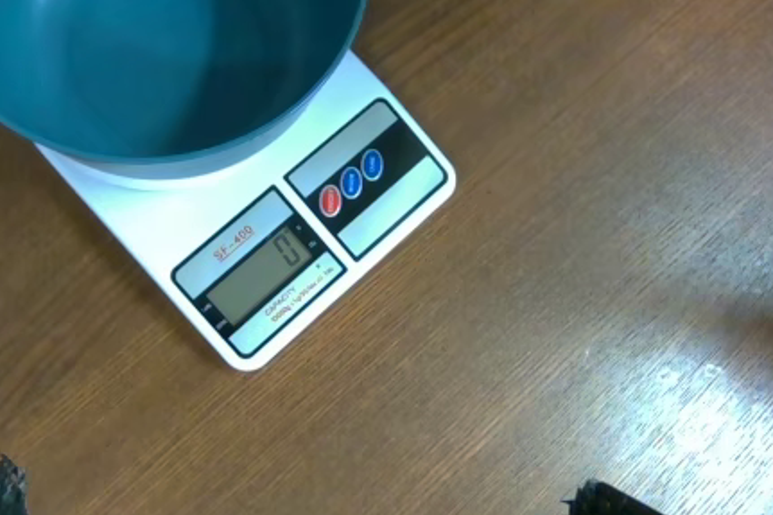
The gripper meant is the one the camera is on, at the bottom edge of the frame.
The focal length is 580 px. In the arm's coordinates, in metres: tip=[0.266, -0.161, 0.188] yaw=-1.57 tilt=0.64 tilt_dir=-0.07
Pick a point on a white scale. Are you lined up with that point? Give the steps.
White scale: at (259, 241)
Where the gripper would land if lowered straight down: (284, 441)
Error right in the picture ≈ -0.014 m
Error up in the picture ≈ 0.097 m
Picture right, in the arm's axes = (cos(yaw), sin(yaw)) = (cos(-1.57), sin(-1.57)) = (0.001, -1.000)
Picture up, in the arm's axes = (-sin(yaw), cos(yaw)) = (1.000, 0.001)
Move = error right × picture right + error up × picture up = -0.014 × (0.001, -1.000) + 0.097 × (1.000, 0.001) = (0.097, 0.014) m
New position = tip + move = (0.266, -0.161) + (0.097, 0.014) = (0.363, -0.147) m
Length of the move = √(0.097² + 0.014²) = 0.098 m
Lined up (within 0.02 m)? 0.098 ≥ 0.02, so no
